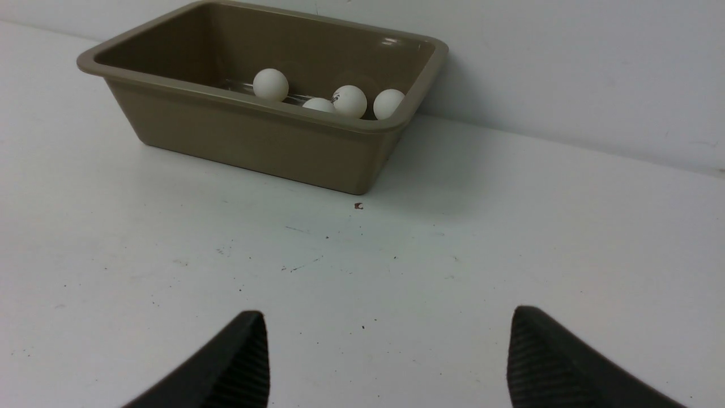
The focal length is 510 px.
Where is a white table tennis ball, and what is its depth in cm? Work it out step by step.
Pixel: (270, 85)
Edges: (254, 80), (288, 88)
Apparent size = sqrt((288 - 254)^2 + (88 - 80)^2) = 35 px
Actual size ≈ 3.9 cm
Distance from the camera = focal length * actual size / apparent size = 510 * 3.9 / 35 = 56.8 cm
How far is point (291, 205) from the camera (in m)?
0.461
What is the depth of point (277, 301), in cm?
37.2
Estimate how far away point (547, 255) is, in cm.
43.4
